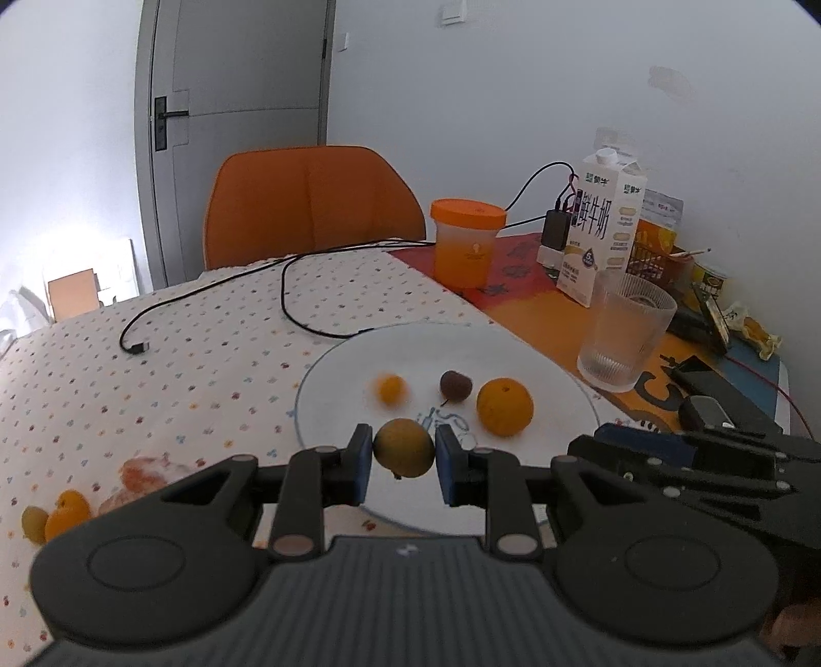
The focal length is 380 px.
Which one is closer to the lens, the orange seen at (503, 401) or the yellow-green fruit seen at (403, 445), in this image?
The yellow-green fruit.
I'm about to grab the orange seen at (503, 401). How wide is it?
1.6in.
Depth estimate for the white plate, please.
10.2in.
